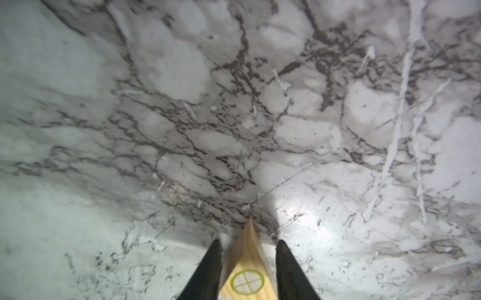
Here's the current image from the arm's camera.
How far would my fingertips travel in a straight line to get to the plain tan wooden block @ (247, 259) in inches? ~0.6 inches.
